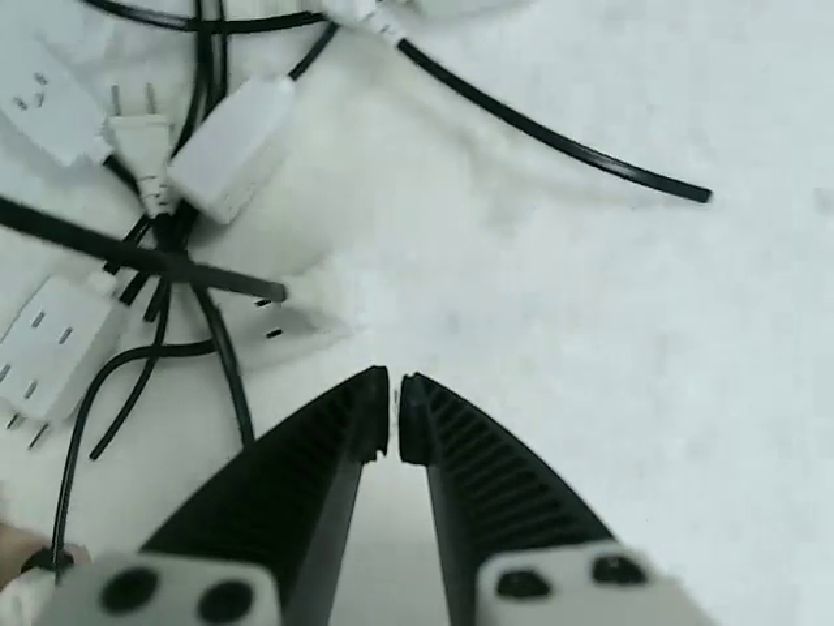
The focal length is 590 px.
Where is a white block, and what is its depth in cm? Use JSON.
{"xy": [236, 146], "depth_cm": 20.2}
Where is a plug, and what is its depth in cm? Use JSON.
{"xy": [137, 137], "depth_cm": 22.6}
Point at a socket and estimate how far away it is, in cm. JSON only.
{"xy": [52, 342], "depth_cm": 21.1}
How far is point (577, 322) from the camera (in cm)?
21.6
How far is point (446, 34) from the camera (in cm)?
22.3
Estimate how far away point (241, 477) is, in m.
0.099
